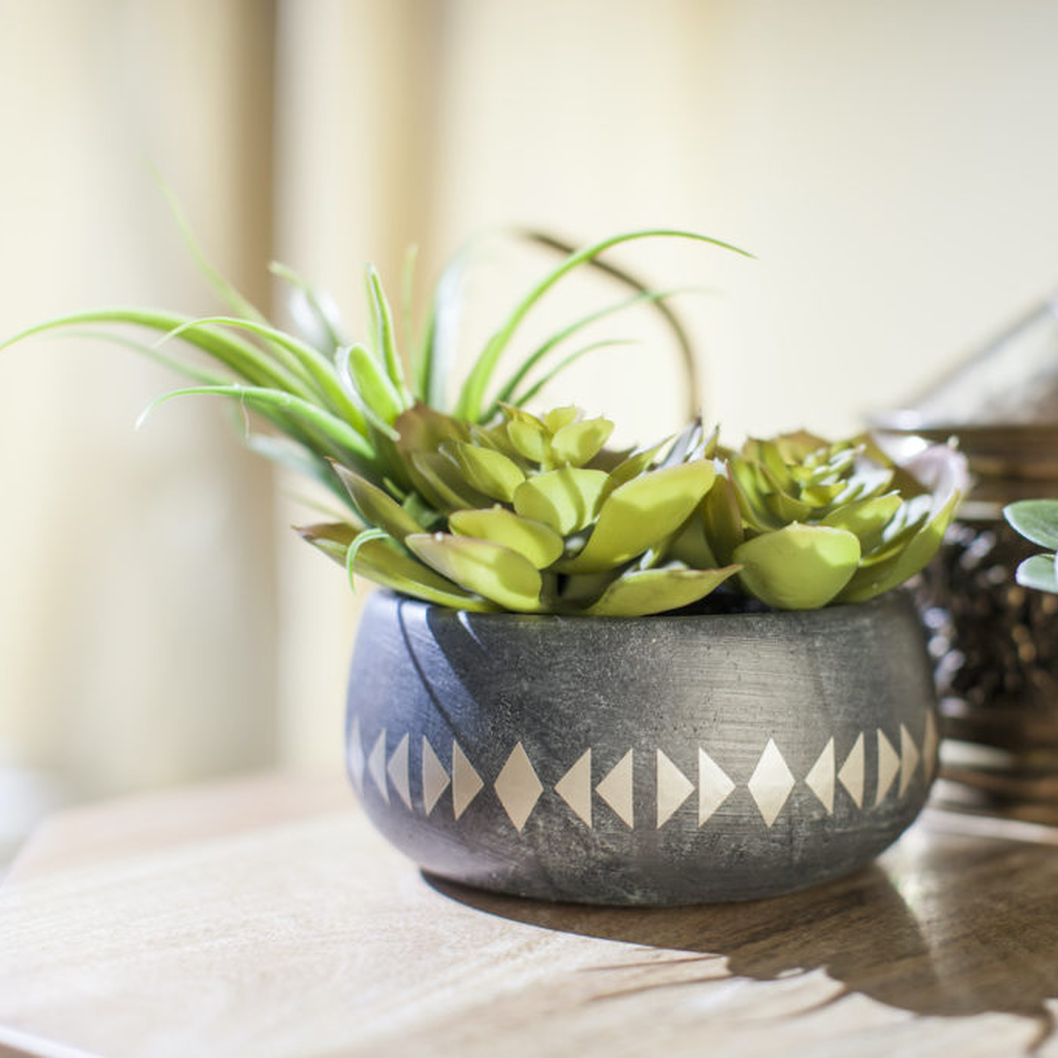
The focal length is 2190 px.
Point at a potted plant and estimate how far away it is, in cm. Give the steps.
Location: (592, 612)
Endpoints: (61, 319), (910, 818)
Apparent span = √((910 − 61)² + (818 − 319)²) = 985 px
True span ≈ 26.9 cm
Depth = focal length × true span ÷ apparent span = 2190 × 26.9 ÷ 985 = 59.8 cm
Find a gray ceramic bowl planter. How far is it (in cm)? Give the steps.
Location: (643, 744)
Endpoints: (347, 748), (933, 744)
Apparent span = √((933 − 347)² + (748 − 744)²) = 586 px
True span ≈ 15.9 cm
Depth = focal length × true span ÷ apparent span = 2190 × 15.9 ÷ 586 = 59.4 cm
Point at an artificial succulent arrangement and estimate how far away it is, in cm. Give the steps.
Location: (547, 467)
Endpoints: (8, 340), (920, 563)
Apparent span = √((920 − 8)² + (563 − 340)²) = 939 px
True span ≈ 26.0 cm
Depth = focal length × true span ÷ apparent span = 2190 × 26.0 ÷ 939 = 60.6 cm
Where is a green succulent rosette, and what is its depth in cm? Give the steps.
Location: (826, 519)
Endpoints: (682, 541), (959, 501)
Apparent span = √((959 − 682)² + (541 − 501)²) = 280 px
True span ≈ 7.8 cm
Depth = focal length × true span ÷ apparent span = 2190 × 7.8 ÷ 280 = 61.0 cm
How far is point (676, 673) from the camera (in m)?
0.584
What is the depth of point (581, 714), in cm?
58.4
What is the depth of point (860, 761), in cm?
61.0
